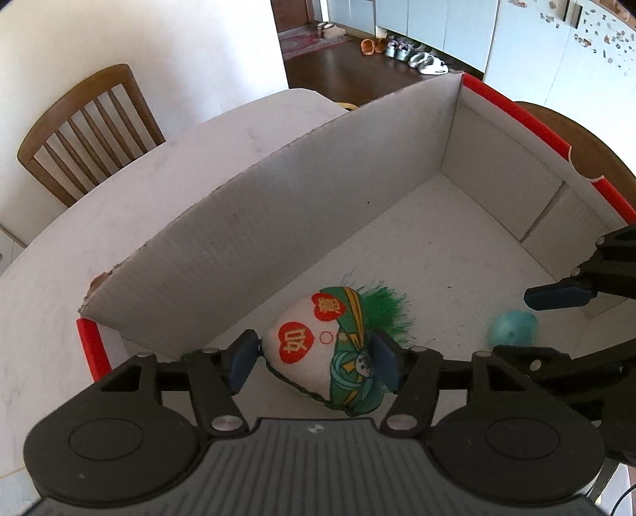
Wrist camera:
**Question:** From the camera's viewpoint, is the white cardboard box at [278, 222] closer in than the pale round table at [119, 206]?
(1) Yes (2) No
**Answer:** (1) Yes

**Question:** From the camera's viewpoint, is point [488, 212] closer in than point [277, 73]?
(1) Yes (2) No
**Answer:** (1) Yes

**Question:** From the camera's viewpoint, is point [138, 237] closer in than point [187, 259]?
(1) Yes (2) No
**Answer:** (2) No

**Question:** From the camera's viewpoint, is point [155, 129] closer in than point [307, 449]?
(1) No (2) Yes
**Answer:** (1) No

